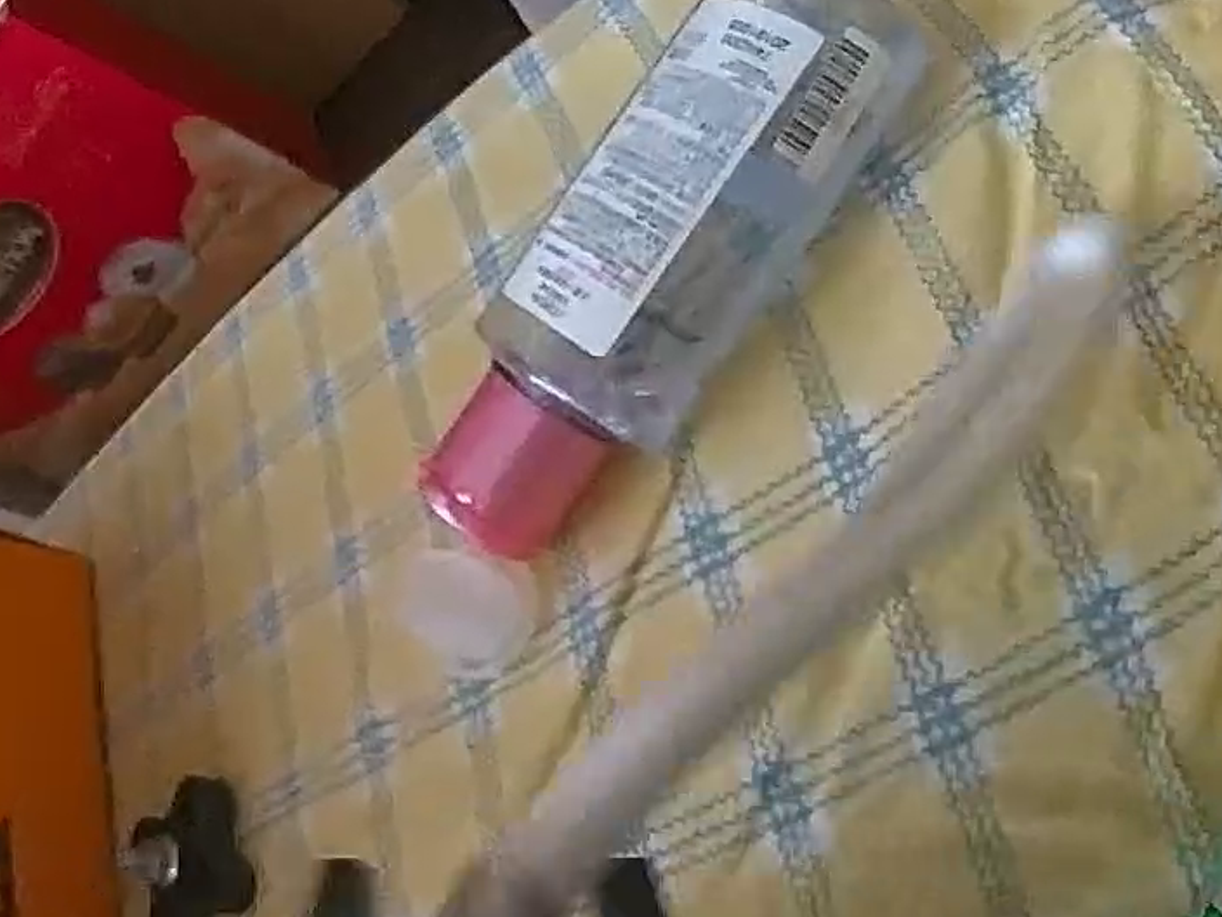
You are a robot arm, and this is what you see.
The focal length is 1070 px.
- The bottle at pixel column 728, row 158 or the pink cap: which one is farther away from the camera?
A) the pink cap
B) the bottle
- A)
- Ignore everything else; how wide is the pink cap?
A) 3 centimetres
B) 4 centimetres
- A)
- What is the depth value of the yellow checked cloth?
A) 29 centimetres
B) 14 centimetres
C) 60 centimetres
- B)
